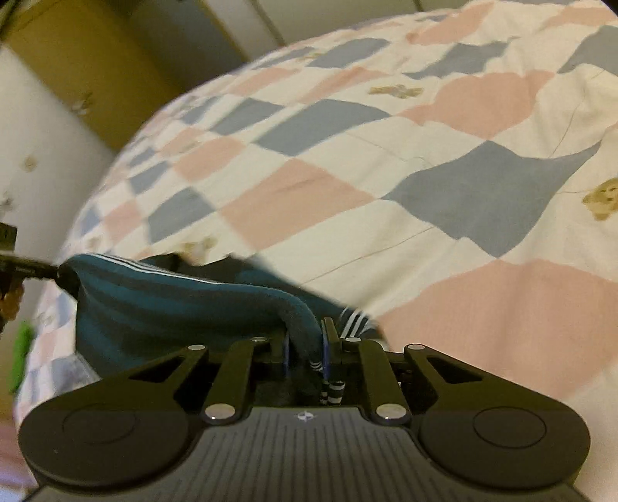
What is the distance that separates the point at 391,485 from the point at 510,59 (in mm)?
421

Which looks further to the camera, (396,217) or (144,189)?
(144,189)

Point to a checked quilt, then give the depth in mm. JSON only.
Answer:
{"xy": [425, 193], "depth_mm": 227}

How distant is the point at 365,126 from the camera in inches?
11.80

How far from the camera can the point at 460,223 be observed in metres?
0.20

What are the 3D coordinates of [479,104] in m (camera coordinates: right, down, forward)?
(0.190, -0.173, 0.236)

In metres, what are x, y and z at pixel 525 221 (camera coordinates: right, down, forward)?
(0.160, -0.030, 0.162)

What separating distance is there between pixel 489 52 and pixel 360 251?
13.70 inches

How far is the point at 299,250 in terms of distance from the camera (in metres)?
0.26

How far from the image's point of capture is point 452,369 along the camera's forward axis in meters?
0.07

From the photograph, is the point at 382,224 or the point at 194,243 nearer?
the point at 382,224

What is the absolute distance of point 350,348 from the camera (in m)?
0.10

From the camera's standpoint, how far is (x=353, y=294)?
8.48 inches

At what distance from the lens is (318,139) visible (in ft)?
1.06

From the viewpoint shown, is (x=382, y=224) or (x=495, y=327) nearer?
(x=495, y=327)

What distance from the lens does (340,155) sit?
29.5cm

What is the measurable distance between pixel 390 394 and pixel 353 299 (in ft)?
0.50

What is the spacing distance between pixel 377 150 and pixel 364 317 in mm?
178
